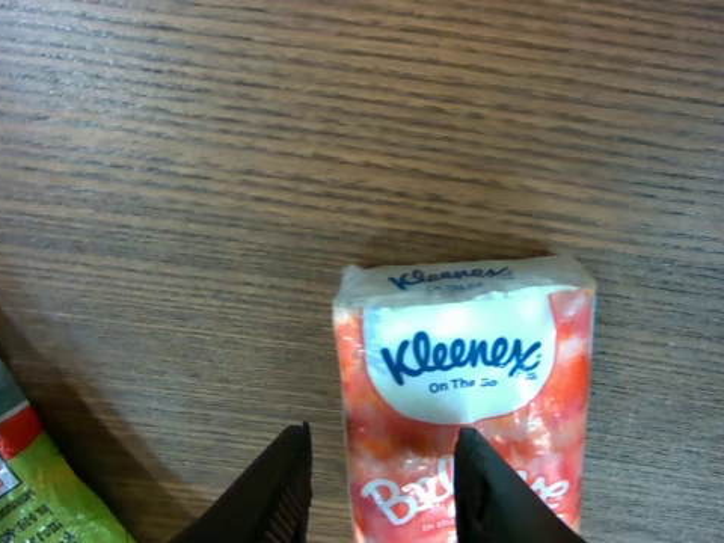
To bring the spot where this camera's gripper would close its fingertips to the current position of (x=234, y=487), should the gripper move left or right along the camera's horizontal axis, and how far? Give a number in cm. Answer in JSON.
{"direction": "left", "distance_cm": 2.2}

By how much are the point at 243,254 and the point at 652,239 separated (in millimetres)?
97

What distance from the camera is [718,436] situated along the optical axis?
0.13m

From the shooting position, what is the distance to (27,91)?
0.359 ft

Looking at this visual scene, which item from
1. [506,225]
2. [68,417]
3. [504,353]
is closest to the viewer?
[504,353]

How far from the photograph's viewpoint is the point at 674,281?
0.379 ft

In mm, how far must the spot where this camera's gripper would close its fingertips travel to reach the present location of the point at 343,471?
47

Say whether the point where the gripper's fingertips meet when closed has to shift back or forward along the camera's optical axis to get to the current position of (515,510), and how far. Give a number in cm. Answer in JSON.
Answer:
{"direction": "back", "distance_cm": 3.4}

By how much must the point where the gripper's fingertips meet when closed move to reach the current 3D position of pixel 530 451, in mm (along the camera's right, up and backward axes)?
(31, -2, -4)

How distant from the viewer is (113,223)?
117mm

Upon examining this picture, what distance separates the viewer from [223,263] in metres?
0.12

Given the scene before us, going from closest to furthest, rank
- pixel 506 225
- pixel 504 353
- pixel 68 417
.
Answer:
pixel 504 353, pixel 506 225, pixel 68 417

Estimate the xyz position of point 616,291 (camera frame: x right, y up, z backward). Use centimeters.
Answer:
(6.2, -0.5, -11.7)

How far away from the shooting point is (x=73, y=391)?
0.13m

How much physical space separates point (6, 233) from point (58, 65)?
0.137 feet

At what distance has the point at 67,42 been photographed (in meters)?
0.11

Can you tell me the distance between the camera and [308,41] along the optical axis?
4.09 inches

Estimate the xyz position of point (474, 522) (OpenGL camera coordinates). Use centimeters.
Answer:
(1.8, -3.9, -7.6)

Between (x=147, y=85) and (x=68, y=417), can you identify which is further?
(x=68, y=417)

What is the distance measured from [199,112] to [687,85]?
0.351 ft

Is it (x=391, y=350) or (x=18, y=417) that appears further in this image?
(x=18, y=417)

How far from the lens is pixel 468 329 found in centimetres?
9.0

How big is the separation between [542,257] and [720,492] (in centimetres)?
9.2

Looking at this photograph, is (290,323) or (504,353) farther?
(290,323)

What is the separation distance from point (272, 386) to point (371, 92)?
0.08m

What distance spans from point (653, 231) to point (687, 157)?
18 millimetres

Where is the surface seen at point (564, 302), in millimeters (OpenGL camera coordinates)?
(39, -6, -91)
